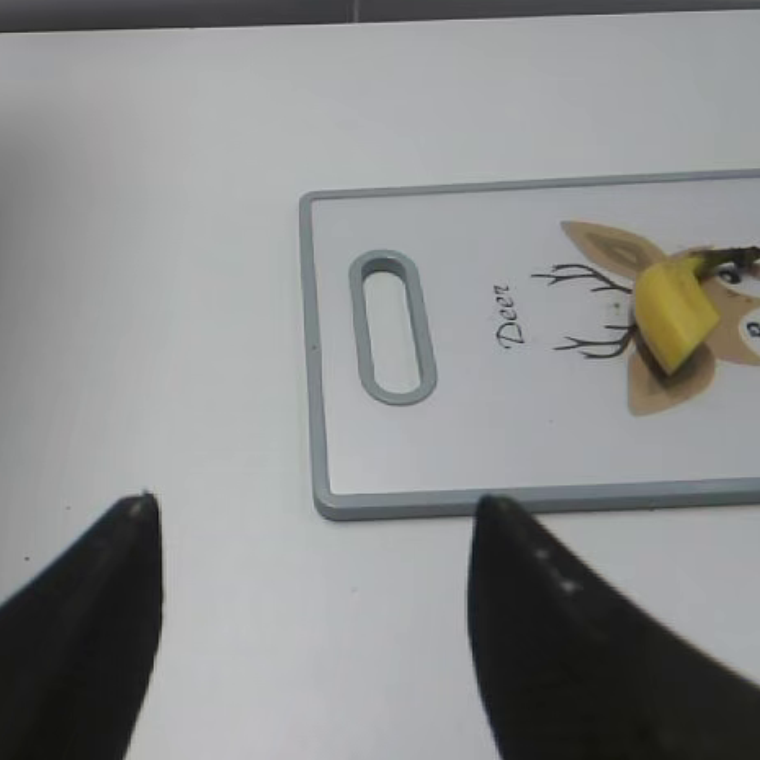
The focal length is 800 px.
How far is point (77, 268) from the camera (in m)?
0.48
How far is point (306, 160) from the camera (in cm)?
54.4
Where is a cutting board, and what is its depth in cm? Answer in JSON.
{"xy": [533, 399], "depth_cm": 41.1}
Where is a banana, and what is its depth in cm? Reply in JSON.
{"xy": [675, 314], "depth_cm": 40.4}
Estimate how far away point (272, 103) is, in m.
0.59
